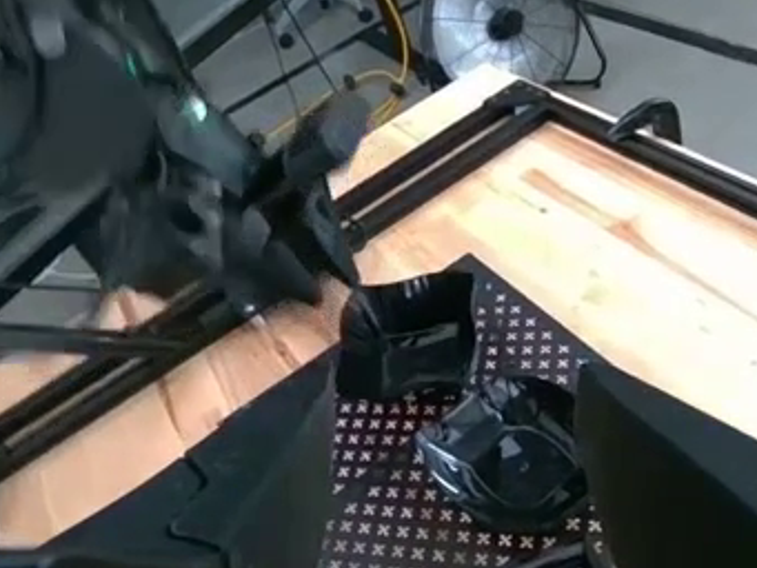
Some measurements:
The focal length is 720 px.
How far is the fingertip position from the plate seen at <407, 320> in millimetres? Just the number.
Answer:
382
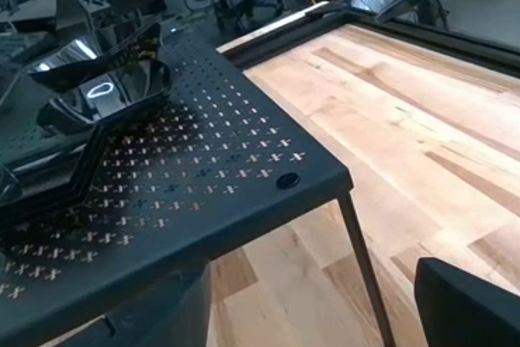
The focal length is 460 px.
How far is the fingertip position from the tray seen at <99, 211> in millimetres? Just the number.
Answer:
136
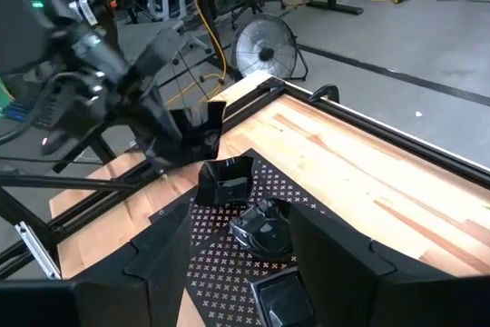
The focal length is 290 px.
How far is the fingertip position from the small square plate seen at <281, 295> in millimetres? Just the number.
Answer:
254
